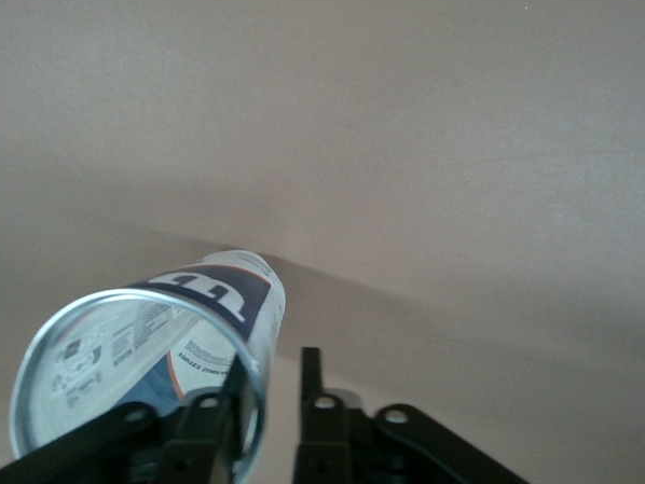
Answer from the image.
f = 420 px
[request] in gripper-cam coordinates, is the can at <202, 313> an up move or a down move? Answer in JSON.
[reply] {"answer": "up"}
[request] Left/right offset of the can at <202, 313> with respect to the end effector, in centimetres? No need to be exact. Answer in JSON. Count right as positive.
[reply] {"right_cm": -2}
